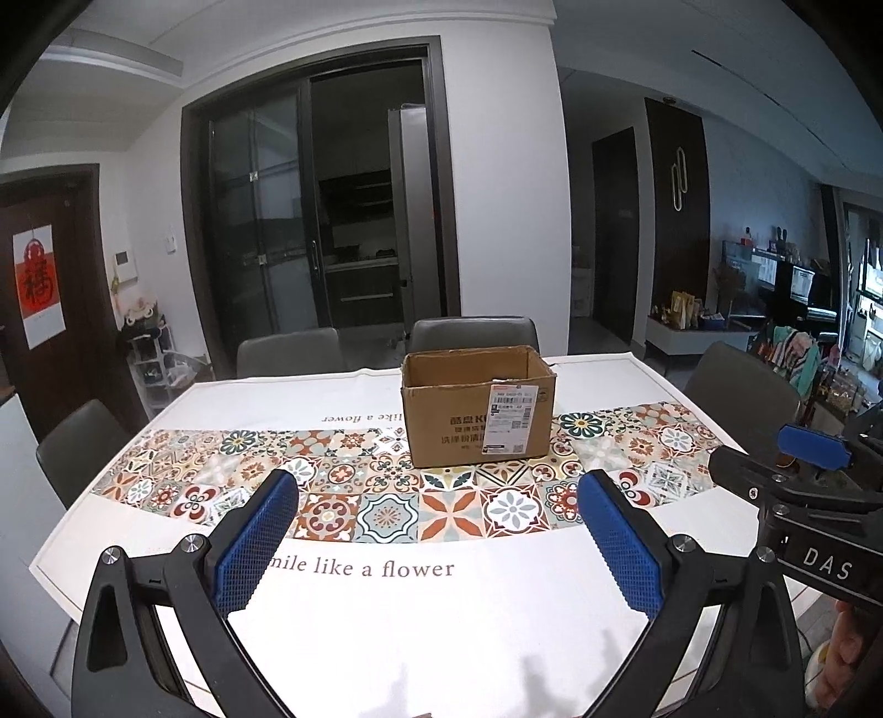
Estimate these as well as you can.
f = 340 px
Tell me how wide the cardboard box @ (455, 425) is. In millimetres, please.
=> Maybe 226 millimetres.
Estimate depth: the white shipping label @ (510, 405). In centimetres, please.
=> Depth: 50.0 centimetres.
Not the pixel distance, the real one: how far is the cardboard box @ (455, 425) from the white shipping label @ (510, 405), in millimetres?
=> My estimate is 89 millimetres.
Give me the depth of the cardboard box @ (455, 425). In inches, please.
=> 20.1 inches, roughly.
